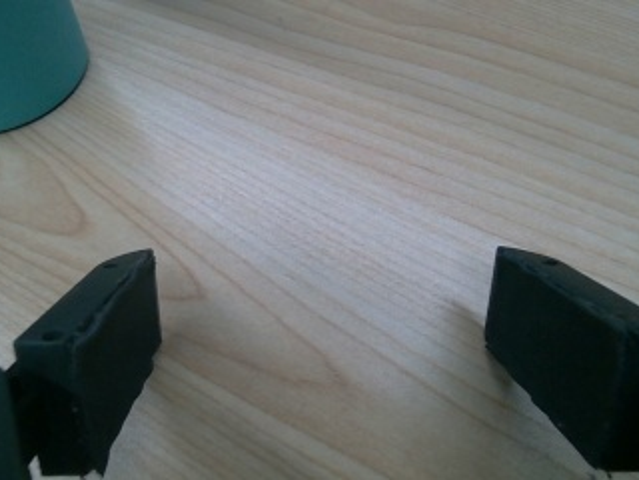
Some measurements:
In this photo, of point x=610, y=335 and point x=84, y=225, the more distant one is point x=84, y=225.
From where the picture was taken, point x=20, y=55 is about 12 centimeters away.
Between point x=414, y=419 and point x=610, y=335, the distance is 5 centimeters.
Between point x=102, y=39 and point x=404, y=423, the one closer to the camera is point x=404, y=423.
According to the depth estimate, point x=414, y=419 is 10 centimeters from the camera.
